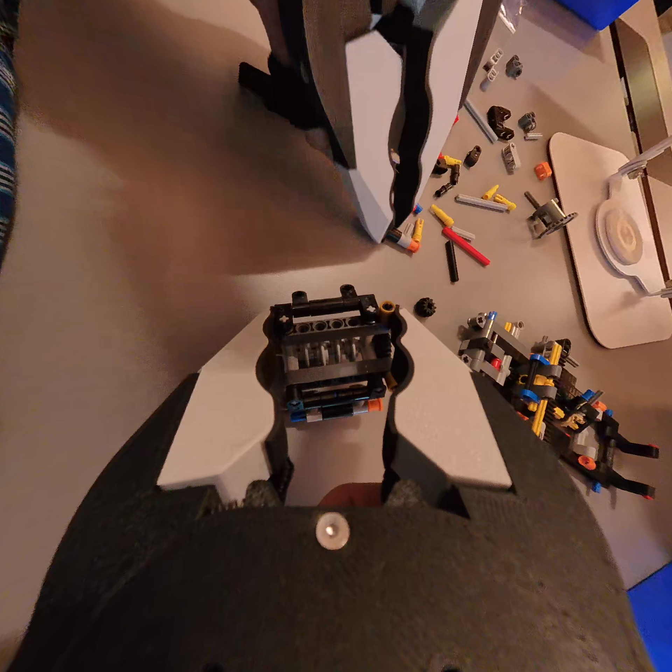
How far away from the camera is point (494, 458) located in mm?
66

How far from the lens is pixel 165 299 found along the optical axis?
13.6 cm

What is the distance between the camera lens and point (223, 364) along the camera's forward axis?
0.094 m

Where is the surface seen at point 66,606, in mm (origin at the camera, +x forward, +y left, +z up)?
(44, 42, -42)

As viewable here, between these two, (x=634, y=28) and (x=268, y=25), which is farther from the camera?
(x=634, y=28)

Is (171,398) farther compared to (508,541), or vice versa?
(171,398)

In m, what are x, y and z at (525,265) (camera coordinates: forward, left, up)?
(0.245, -0.165, 0.061)

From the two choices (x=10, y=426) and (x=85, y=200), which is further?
(x=85, y=200)

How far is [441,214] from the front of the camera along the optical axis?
0.684ft

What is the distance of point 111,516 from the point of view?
0.179ft

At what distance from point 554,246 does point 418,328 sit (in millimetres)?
242

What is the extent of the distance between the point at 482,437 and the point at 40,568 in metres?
0.164

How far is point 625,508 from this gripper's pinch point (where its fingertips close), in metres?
0.315

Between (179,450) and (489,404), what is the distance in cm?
8.2

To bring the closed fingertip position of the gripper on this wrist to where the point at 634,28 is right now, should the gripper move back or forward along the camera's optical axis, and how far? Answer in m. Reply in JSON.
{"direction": "forward", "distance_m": 0.273}

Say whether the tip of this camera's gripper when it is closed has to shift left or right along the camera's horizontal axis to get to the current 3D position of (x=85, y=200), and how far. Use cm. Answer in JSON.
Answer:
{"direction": "left", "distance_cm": 11.6}

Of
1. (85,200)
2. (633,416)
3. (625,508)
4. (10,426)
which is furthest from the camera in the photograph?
(633,416)

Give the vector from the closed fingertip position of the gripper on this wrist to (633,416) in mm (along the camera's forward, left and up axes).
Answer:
(119, -285, -92)

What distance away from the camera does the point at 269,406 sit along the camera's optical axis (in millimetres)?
79

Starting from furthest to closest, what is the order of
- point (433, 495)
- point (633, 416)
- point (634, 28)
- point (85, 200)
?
point (634, 28) > point (633, 416) > point (85, 200) > point (433, 495)

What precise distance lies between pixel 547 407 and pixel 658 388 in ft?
0.707

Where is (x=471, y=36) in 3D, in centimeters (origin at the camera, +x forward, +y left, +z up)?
(11.6, -5.5, 12.3)

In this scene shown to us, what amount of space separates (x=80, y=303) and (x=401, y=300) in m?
0.169

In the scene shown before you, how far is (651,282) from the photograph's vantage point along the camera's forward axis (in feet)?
1.033

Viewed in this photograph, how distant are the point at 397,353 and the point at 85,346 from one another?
0.433ft

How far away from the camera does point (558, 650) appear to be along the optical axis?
3.8 centimetres

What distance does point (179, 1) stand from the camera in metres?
0.160
